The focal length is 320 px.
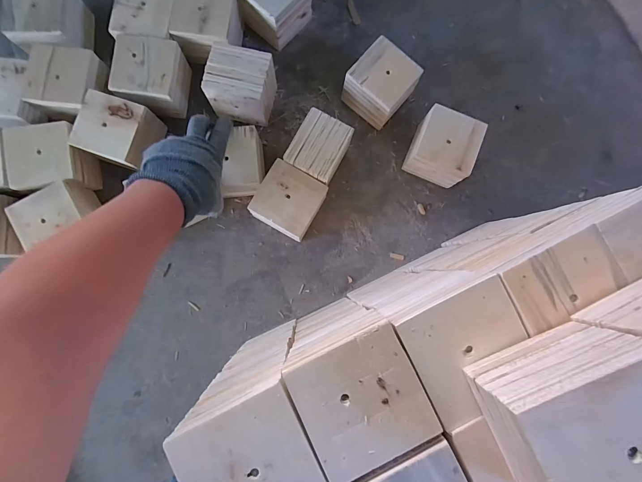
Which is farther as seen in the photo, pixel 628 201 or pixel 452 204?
pixel 452 204

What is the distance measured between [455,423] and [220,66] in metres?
0.526

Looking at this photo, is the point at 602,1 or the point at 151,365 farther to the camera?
the point at 602,1

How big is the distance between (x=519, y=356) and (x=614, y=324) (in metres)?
0.061

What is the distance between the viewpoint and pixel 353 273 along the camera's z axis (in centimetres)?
54.4

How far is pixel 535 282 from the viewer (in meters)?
0.249

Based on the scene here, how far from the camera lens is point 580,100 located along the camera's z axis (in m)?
0.584

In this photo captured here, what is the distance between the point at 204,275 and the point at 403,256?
1.110 feet

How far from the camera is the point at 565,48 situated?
592 millimetres

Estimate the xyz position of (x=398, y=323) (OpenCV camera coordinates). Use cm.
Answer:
(6.0, 6.3, 24.5)

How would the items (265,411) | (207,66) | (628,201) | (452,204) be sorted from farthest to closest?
(452,204), (207,66), (628,201), (265,411)

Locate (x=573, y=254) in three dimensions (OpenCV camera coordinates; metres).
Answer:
(0.201, 0.010, 0.254)

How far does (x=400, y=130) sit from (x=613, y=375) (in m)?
0.489

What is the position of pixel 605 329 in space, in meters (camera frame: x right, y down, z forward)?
(0.187, 0.058, 0.210)

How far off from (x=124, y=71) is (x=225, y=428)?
0.527 metres

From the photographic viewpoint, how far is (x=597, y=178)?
1.823 ft

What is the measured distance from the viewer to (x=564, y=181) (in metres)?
0.569

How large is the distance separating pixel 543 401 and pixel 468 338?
77 mm

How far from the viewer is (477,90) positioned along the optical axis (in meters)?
0.592

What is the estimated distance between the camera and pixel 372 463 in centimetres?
23.0

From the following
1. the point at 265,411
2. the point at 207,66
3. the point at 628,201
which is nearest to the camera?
the point at 265,411

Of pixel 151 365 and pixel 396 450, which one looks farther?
pixel 151 365

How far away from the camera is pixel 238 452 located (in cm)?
22.4
